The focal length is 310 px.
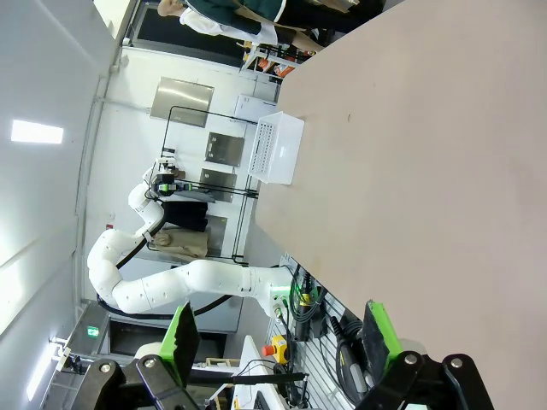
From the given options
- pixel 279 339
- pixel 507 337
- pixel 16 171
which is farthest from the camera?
pixel 16 171

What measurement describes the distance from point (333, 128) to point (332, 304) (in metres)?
0.48

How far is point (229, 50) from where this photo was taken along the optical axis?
3.84m

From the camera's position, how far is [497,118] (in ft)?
0.94

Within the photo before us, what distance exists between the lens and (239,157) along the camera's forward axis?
4.20 m

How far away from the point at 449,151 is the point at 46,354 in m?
4.03

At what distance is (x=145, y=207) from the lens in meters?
1.19

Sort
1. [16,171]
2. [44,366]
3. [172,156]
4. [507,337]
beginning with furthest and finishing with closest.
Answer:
[172,156], [44,366], [16,171], [507,337]

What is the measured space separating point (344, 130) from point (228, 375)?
91.9cm

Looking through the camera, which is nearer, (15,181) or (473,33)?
(473,33)

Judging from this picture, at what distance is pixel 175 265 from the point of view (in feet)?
13.00

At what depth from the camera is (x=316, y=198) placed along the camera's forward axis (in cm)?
72.3

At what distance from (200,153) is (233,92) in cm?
94.6

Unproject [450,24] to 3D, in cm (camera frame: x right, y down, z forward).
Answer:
(26.1, -28.5, 35.3)

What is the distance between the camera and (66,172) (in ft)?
9.12

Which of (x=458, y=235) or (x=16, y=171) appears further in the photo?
(x=16, y=171)

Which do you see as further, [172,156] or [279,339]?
[172,156]

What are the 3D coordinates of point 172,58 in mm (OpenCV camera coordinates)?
(-1404, -2074, 3627)

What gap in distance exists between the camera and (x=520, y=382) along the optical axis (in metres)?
0.20

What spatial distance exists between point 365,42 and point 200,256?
3704 millimetres

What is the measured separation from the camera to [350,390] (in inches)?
25.68

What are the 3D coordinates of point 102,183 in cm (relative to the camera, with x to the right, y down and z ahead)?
(-230.5, -40.2, 362.7)

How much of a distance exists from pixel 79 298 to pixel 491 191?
4660mm
